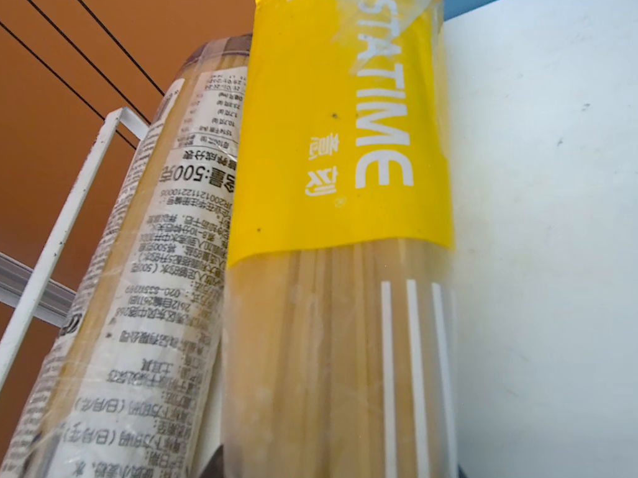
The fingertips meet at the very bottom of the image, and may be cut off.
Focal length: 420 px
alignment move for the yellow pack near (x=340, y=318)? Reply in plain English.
0.1 cm right and 3.5 cm up in the end effector's frame.
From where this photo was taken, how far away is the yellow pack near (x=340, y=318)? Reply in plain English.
Estimated at 8.3 cm.
